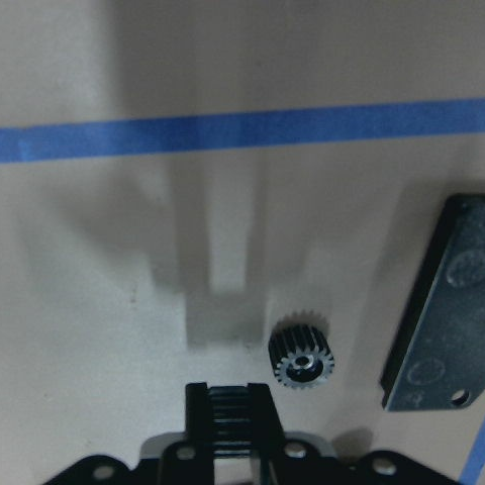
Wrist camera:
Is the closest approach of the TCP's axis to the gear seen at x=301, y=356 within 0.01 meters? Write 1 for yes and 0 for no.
0

